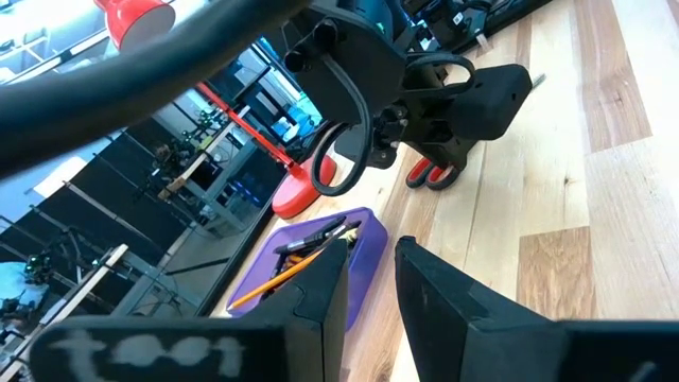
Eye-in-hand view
From where the picture was taken, pixel x=67, y=274 is about 2.915 m away.
Straight-line distance, pixel x=337, y=304 to pixel x=575, y=345: 0.042 m.
Pixel x=472, y=313 and pixel x=575, y=345 differ in depth, and the closer of them is pixel x=575, y=345.
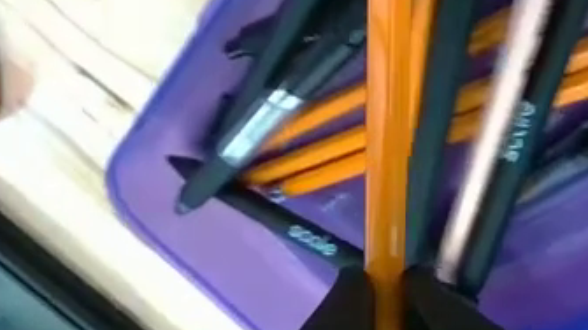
From where the picture was taken, pixel x=13, y=239 is about 0.343 m away.
Straight-line distance, pixel x=487, y=39 to pixel x=139, y=13: 0.127 m.
Pixel x=360, y=223 and pixel x=385, y=134 differ in depth, and the closer of them is pixel x=385, y=134.
